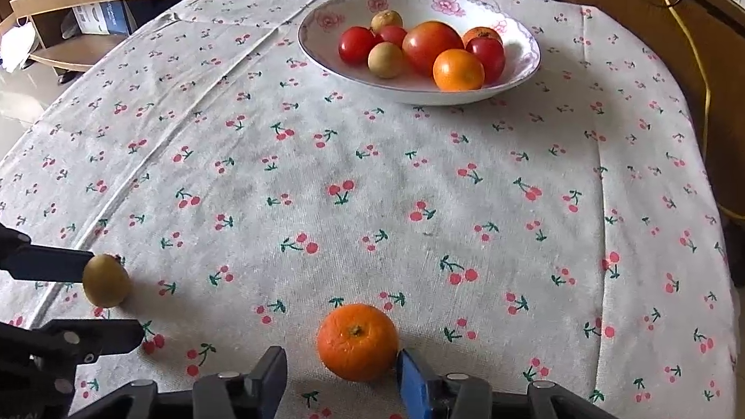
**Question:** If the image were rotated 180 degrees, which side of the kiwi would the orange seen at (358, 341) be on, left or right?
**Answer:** left

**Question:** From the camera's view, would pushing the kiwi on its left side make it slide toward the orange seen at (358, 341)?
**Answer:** yes

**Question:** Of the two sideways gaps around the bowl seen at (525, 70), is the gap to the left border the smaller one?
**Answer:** no

